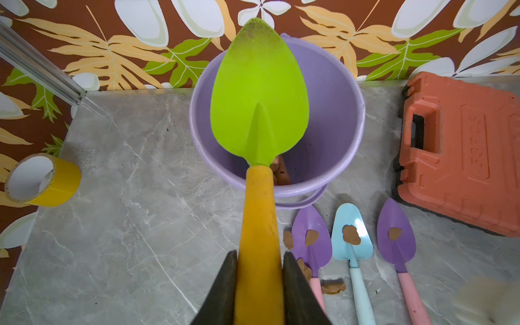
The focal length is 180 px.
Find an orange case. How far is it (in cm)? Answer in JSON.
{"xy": [461, 152], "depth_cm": 31.9}
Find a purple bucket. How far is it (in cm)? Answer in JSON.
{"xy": [334, 126], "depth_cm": 24.7}
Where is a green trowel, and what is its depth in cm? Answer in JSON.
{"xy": [259, 92], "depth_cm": 13.2}
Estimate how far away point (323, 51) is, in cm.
24.1
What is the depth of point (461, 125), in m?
0.34
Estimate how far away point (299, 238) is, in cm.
32.6
